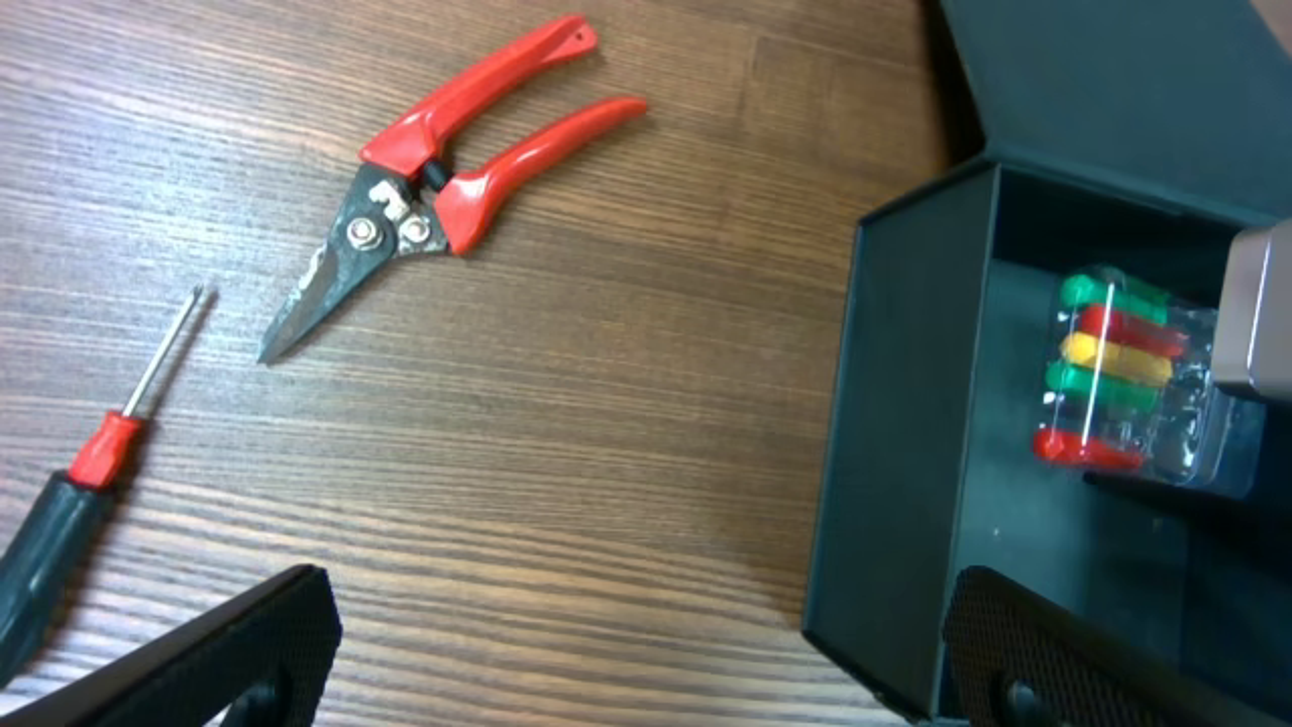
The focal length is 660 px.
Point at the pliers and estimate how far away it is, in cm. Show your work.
Pixel: (418, 209)
Edges: (378, 134), (467, 248)
Span in the image = √((467 - 378)² + (248 - 134)²) = 145 px
True span ≈ 5.1 cm
Depth = focal length × true span / span in the image = 660 × 5.1 / 145 = 23.2 cm
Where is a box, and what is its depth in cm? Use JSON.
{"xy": [1127, 168], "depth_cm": 22.2}
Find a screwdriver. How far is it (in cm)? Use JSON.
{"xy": [73, 501], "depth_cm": 20.9}
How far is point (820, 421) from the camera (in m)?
0.28
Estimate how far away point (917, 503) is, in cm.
21.7
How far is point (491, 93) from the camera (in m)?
0.24
